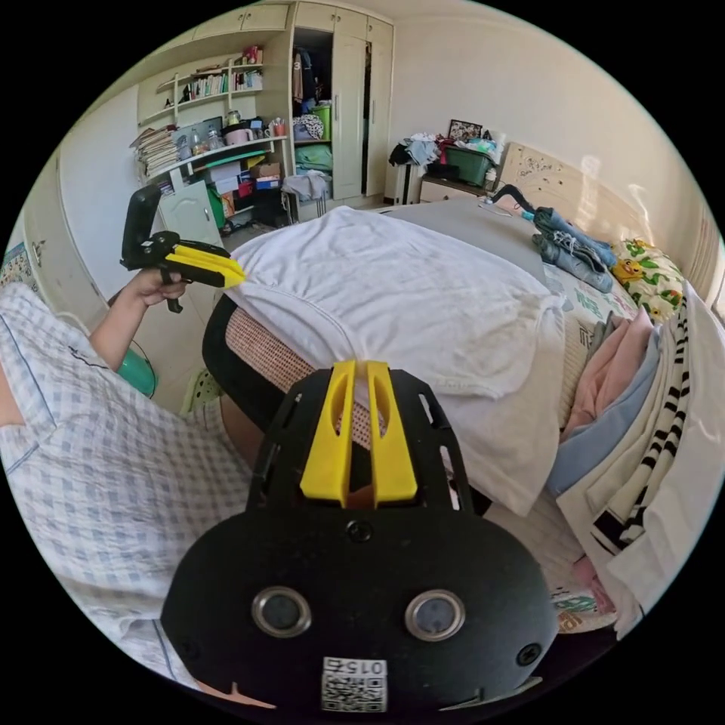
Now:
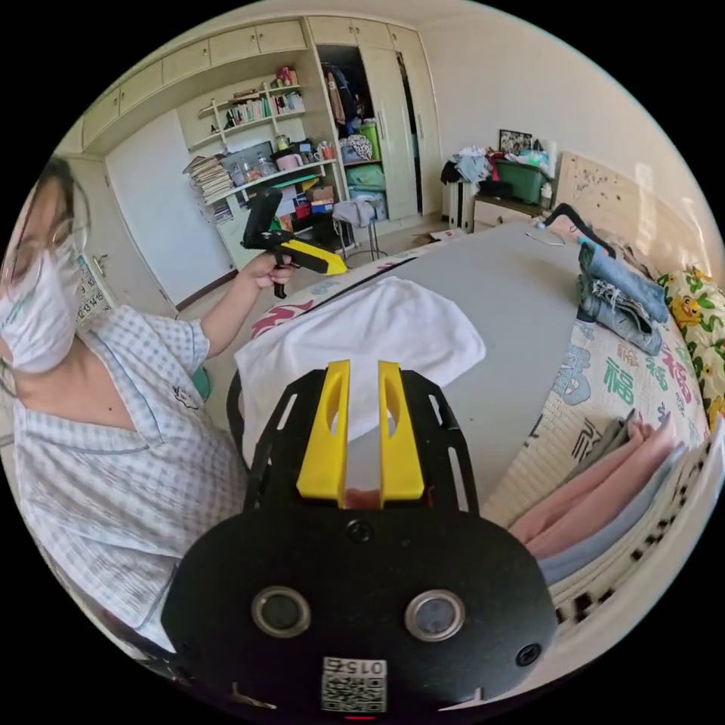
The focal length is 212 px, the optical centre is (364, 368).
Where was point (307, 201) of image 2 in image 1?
[251, 178]
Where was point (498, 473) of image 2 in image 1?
[543, 350]
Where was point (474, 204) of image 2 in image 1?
[421, 184]
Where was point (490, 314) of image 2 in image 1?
[480, 248]
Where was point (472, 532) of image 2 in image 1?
on the gripper
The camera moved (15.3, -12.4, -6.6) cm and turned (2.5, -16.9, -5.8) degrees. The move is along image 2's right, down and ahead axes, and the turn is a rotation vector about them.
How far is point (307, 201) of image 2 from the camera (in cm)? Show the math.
Match in image 1: (251, 178)
Lens distortion: too large to triangulate
Estimated depth ≈ 191.7 cm
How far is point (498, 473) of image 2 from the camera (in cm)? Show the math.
Match in image 1: (543, 350)
Lens distortion: too large to triangulate
Estimated depth ≈ 22.6 cm
